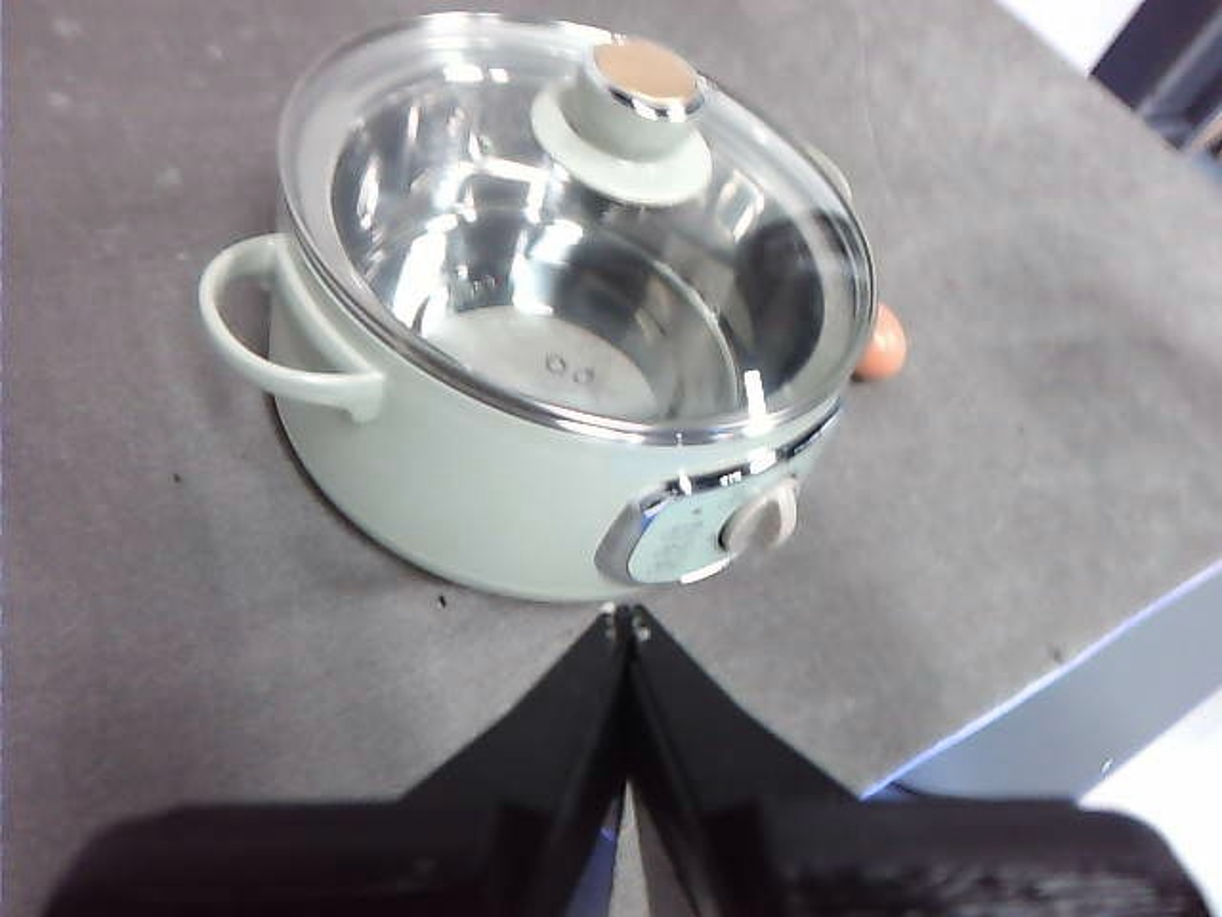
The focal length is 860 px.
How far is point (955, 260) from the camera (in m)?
0.653
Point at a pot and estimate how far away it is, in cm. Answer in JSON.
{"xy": [569, 297], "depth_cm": 46.9}
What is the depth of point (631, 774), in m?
0.117
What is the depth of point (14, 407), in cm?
36.8
